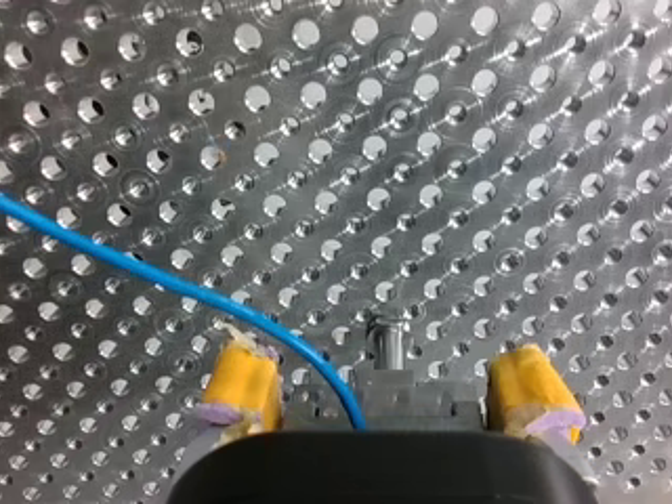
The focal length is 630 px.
the post at <387, 339> distance to camera	25.4 centimetres
depth of the spot at <17, 322>	27.4 centimetres
the spot at <427, 55> distance from the spot at <64, 431>	23.1 centimetres
